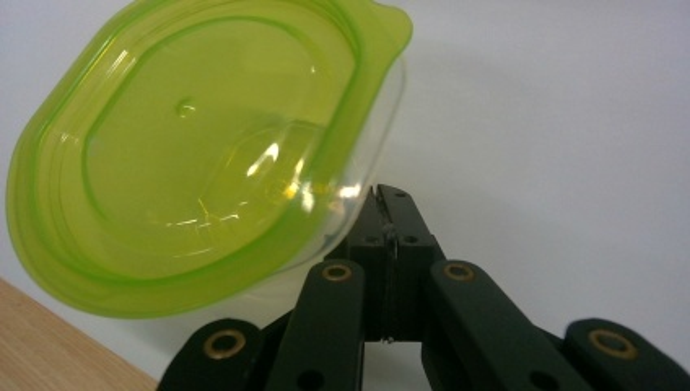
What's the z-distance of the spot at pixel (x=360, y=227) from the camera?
approx. 88 millimeters

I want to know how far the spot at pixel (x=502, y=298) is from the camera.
approx. 63 millimeters

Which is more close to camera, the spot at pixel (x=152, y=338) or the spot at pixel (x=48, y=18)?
the spot at pixel (x=152, y=338)

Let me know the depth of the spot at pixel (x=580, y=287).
approx. 118 millimeters

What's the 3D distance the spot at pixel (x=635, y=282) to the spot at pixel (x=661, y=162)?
approx. 45 millimeters

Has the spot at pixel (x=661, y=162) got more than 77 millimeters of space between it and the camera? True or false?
true

